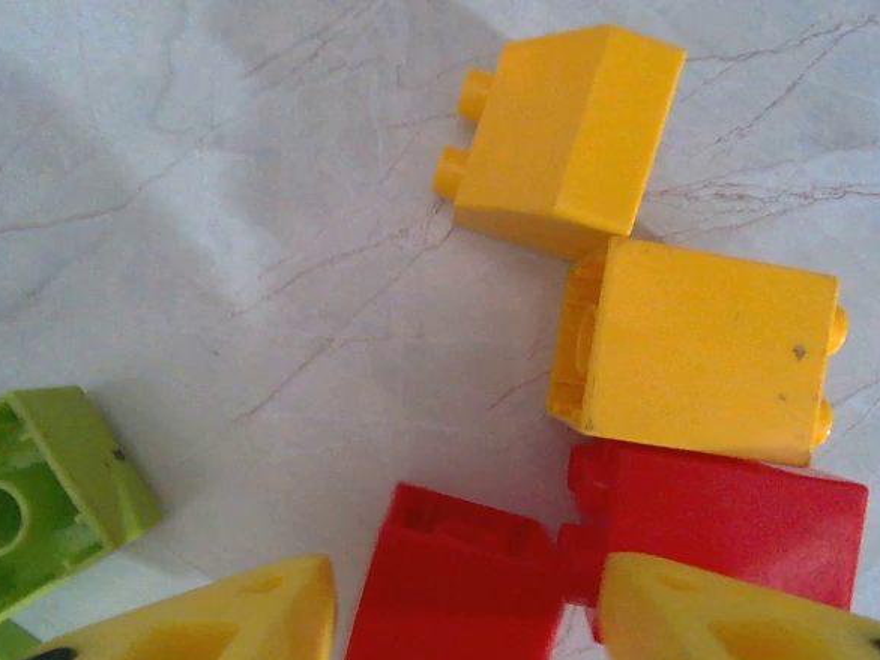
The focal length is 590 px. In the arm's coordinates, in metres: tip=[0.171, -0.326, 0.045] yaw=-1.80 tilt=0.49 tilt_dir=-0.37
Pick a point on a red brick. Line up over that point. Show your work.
Red brick: pixel (443, 630)
Where the gripper would land: (469, 584)
Gap right in the image ≈ -0.005 m
Gap up in the image ≈ -0.005 m
Image right, in the arm's axes = (cos(yaw), sin(yaw)) = (cos(-1.80), sin(-1.80)) = (-0.227, -0.974)
Image up, in the arm's axes = (-sin(yaw), cos(yaw)) = (0.974, -0.227)
Move = gap right · image right + gap up · image up = -0.005 · (-0.227, -0.974) + (-0.005) · (0.974, -0.227) = (-0.004, 0.006) m
Target = tip + move = (0.171, -0.326) + (-0.004, 0.006) = (0.167, -0.320) m
Length of the move = √((-0.004)² + 0.006²) = 0.007 m
Lined up before moving (within 0.02 m)? 0.007 < 0.02, so yes
